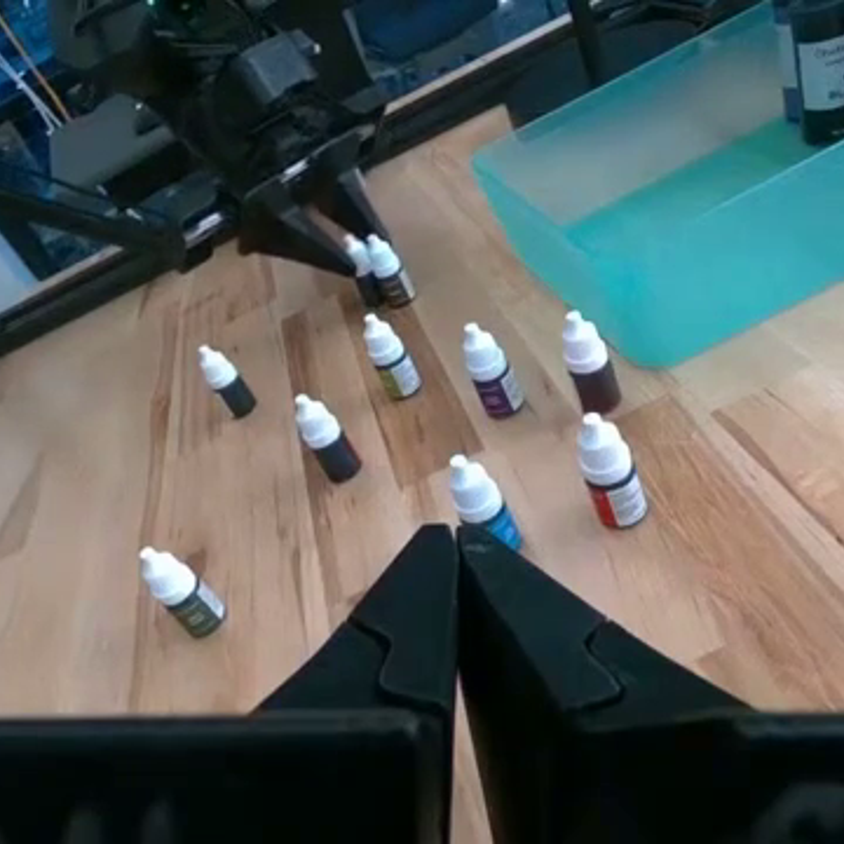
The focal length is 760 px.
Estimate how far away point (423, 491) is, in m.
0.349
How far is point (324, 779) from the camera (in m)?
0.035
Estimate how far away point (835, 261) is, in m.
0.327
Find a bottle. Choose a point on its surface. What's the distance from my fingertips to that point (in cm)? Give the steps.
Where the fingertips would meet: at (461, 554), depth ≈ 10.9 cm
Bottle: at (174, 584), depth ≈ 31.8 cm
Ahead = object depth - fingertip depth = 31.8 - 10.9 = 20.9 cm
Right of the fingertips ≈ -10.0 cm
Down from the fingertips ≈ 4.9 cm
Distance = sqrt(ahead^2 + right^2 + down^2) = sqrt(20.9^2 + (-10.0)^2 + 4.9^2) = 23.7 cm
